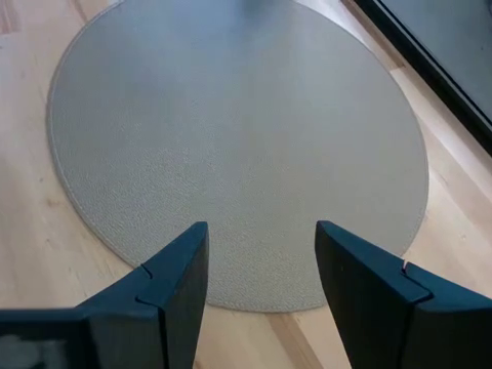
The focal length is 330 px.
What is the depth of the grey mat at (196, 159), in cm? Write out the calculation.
Physical size ≈ 36.0 cm
Edges: (53, 159), (426, 159)
Apparent size = 426 - 53 = 373 px
Depth = focal length · physical size / apparent size = 330 · 36.0 / 373 = 31.8 cm
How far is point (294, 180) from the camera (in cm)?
30.3
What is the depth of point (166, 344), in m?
0.060
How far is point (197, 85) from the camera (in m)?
0.326
